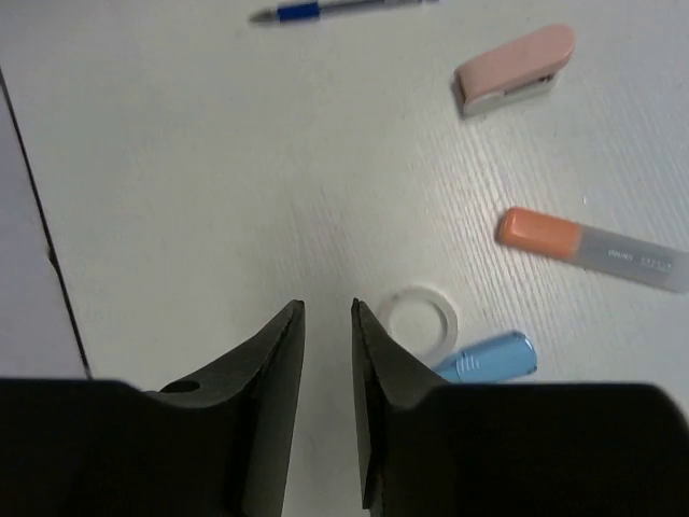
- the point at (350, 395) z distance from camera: 29.3 cm.
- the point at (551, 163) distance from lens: 27.1 cm.
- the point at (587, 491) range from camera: 2.9 cm.
